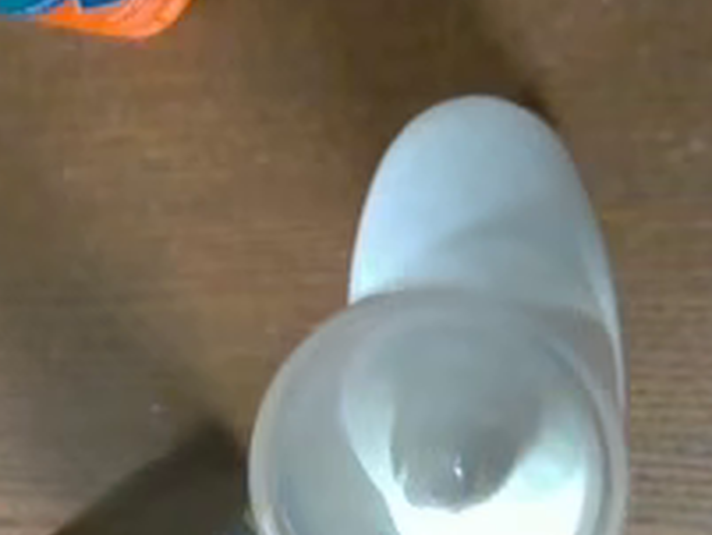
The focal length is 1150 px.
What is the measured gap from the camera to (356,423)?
0.405 feet

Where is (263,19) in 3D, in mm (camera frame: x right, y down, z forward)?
(-18, -50, 230)

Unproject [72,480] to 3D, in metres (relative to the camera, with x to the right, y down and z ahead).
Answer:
(-0.060, 0.045, 0.251)

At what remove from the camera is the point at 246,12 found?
0.230m

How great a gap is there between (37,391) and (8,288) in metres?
0.023

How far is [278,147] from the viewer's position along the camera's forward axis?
0.763 ft

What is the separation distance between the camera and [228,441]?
24.3 cm

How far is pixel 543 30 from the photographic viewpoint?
22.0 cm

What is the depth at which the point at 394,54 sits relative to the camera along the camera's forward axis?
8.89 inches

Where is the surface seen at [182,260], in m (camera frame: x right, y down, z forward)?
(-0.036, -0.002, 0.240)

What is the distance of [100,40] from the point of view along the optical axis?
9.33 inches

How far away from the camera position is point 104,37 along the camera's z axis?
9.32 inches

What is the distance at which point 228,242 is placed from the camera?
0.779ft
